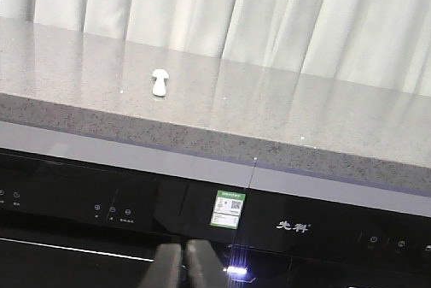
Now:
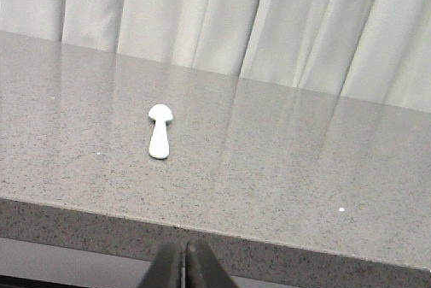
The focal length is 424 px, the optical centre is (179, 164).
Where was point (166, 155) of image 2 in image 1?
[165, 94]
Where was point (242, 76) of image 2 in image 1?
[224, 58]
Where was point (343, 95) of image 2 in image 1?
[303, 72]
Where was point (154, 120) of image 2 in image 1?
[155, 78]
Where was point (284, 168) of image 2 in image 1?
[241, 105]
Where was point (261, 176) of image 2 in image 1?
[225, 108]
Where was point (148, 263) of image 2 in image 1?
[154, 147]
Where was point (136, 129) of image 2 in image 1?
[144, 82]
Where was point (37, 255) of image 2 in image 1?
[88, 143]
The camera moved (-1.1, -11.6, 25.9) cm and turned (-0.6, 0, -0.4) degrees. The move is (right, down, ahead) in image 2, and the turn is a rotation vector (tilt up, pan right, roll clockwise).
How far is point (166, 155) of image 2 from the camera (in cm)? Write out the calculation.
Same point in image 1: (165, 94)
Lens distortion: small
Without the rotation = (165, 94) rotated by (0.6, 0, 0.4) degrees = (165, 89)
Shift in y = 89 - 155 = -66 px
Pixels from centre = 89 - 164 = -75 px
Depth = (focal length × move down - pixels from centre × move ahead) / shift = (424 × (-11.6) - (-75) × 25.9) / (-66) = (-4918.4 - (-1942.5)) / (-66) = -2975.9 / (-66) = 45.1 cm
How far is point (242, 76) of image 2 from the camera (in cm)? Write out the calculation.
Same point in image 1: (224, 58)
Lens distortion: small
Without the rotation = (224, 58) rotated by (0.6, 0, 0.4) degrees = (225, 54)
Shift in y = 54 - 76 = -22 px
Pixels from centre = 54 - 164 = -110 px
Depth = (focal length × move down - pixels from centre × move ahead) / shift = (424 × (-11.6) - (-110) × 25.9) / (-22) = (-4918.4 - (-2849)) / (-22) = -2069.4 / (-22) = 94.1 cm
